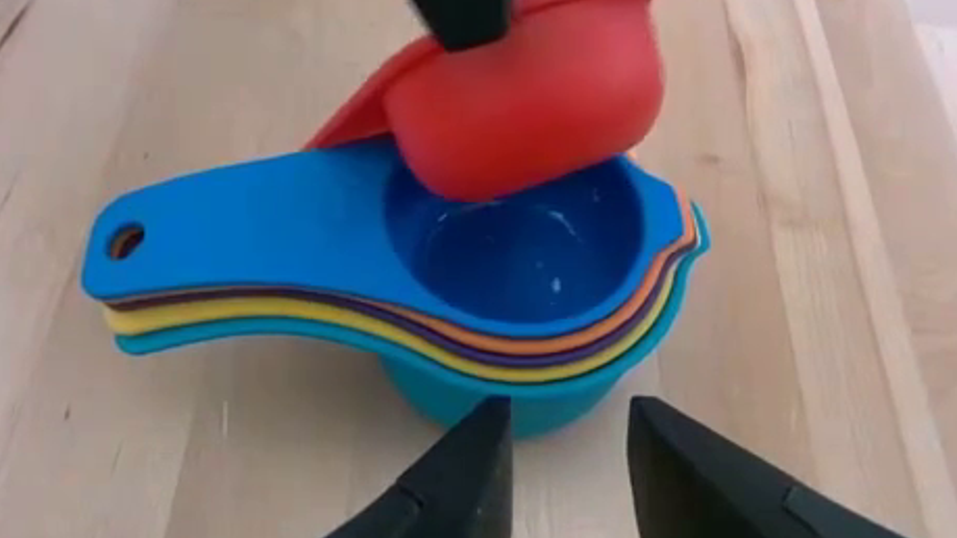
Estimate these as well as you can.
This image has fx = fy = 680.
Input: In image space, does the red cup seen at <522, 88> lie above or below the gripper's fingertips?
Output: Above.
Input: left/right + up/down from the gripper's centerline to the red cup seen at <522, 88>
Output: 0.3 inches to the left, then 2.1 inches up.
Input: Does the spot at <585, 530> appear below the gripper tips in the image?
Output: Yes.
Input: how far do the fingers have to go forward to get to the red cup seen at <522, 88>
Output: 1.5 inches.
